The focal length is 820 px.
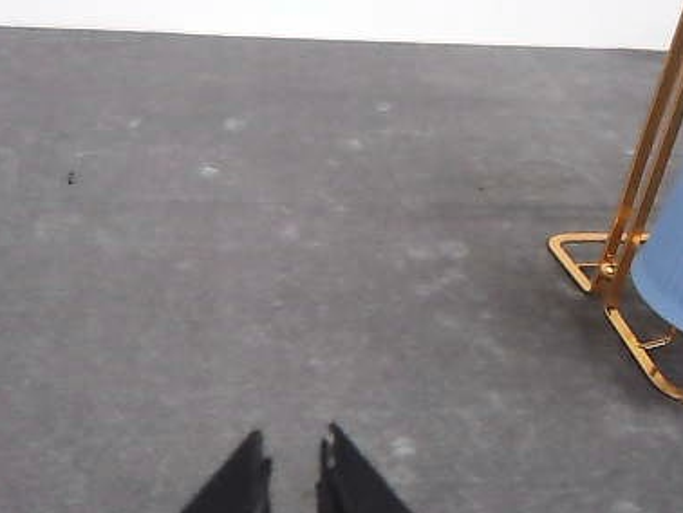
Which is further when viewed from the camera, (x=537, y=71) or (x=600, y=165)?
(x=537, y=71)

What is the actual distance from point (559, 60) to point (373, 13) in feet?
0.534

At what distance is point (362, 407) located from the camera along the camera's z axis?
312 mm

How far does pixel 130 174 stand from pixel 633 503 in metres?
0.307

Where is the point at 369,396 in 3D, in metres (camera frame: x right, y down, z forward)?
(0.011, 0.054, 0.317)

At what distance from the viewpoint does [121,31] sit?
26.80 inches

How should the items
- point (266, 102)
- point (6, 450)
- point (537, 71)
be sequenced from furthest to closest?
point (537, 71) > point (266, 102) > point (6, 450)

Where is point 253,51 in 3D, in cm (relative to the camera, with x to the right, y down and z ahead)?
(-7.2, -16.8, 66.9)

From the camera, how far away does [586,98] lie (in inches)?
24.94

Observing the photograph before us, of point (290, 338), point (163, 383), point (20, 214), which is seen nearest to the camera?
point (163, 383)

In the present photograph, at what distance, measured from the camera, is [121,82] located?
581mm

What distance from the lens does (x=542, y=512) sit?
0.909ft

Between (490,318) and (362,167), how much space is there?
0.160 m

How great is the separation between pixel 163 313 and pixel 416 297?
0.116 metres

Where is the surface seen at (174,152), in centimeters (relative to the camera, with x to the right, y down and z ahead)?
(-10.1, -6.3, 48.9)

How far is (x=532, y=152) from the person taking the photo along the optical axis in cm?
53.7

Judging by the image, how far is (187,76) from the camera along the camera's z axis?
60.4 centimetres

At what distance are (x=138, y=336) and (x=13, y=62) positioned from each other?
35.4cm

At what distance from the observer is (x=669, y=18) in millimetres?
734

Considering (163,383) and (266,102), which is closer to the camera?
(163,383)

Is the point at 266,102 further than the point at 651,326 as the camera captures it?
Yes

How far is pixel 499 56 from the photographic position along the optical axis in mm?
708

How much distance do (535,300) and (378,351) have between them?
0.090m
